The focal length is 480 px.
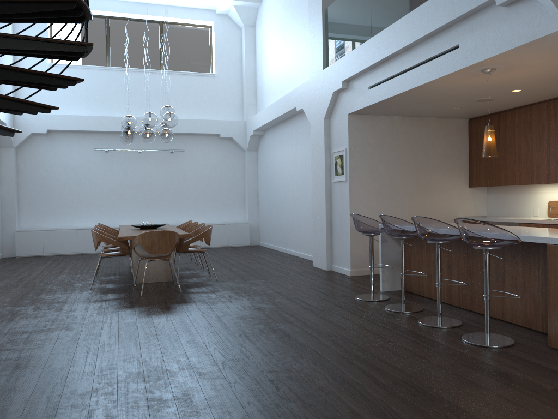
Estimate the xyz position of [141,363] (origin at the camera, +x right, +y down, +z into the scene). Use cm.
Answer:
(-102, 114, 359)

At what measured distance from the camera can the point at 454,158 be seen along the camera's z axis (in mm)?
8062

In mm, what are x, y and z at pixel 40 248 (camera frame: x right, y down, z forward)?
(-5599, 913, 11322)

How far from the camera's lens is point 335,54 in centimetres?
772

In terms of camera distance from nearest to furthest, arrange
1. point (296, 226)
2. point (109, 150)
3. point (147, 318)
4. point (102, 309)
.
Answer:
point (147, 318) → point (102, 309) → point (296, 226) → point (109, 150)

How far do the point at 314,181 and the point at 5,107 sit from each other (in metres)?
5.51

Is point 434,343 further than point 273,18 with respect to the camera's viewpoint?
No

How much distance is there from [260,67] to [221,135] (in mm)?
2036

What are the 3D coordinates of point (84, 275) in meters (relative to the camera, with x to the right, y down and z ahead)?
(-3.28, 1.10, 8.13)

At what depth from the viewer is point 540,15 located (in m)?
4.03

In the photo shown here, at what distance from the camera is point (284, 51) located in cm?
1083

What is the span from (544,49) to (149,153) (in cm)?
998

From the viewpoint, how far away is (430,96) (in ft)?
20.7

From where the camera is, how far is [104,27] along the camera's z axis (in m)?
12.5

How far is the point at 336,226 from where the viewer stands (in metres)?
7.95

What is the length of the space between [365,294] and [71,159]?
8.92m

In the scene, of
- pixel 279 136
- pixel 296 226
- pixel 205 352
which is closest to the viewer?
pixel 205 352

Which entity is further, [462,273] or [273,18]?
[273,18]

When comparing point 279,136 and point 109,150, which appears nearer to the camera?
point 279,136

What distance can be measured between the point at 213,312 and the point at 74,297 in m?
2.15

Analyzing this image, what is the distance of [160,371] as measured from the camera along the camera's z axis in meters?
3.39

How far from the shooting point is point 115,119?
11966 mm

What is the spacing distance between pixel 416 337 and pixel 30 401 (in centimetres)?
292
